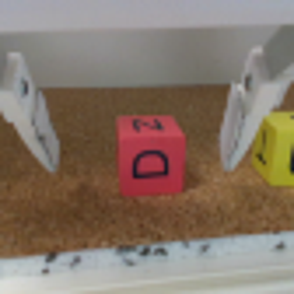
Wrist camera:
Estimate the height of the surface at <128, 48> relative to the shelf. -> 4.2 centimetres
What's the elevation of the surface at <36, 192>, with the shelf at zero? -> 0.0 centimetres
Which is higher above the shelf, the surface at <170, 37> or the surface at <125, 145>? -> the surface at <170, 37>
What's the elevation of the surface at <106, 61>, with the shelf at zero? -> 2.7 centimetres
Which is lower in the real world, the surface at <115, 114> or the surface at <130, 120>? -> the surface at <115, 114>
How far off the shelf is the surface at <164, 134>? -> 3.4 centimetres
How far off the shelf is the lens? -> 9.9 centimetres
